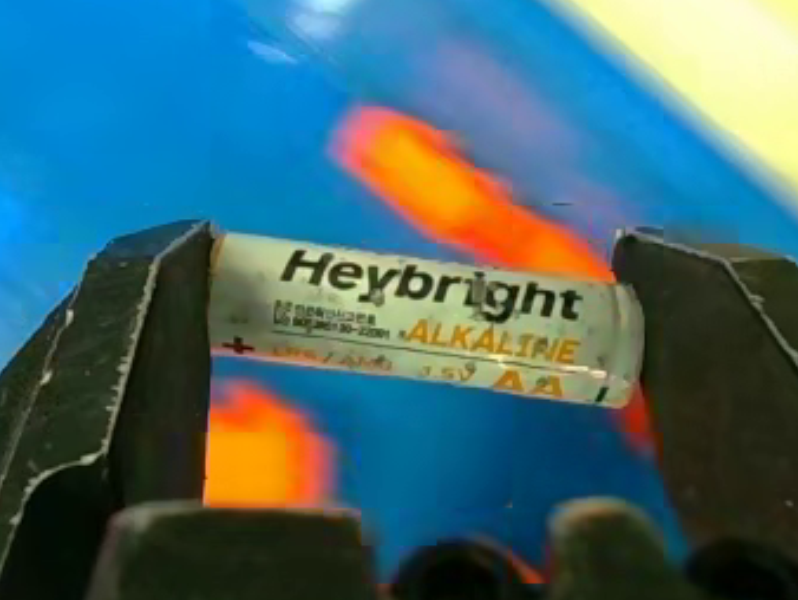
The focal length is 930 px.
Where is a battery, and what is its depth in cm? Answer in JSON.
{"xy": [310, 303], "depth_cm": 10.1}
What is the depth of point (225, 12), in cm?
19.5
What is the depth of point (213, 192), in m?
0.187
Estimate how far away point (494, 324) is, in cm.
10.0
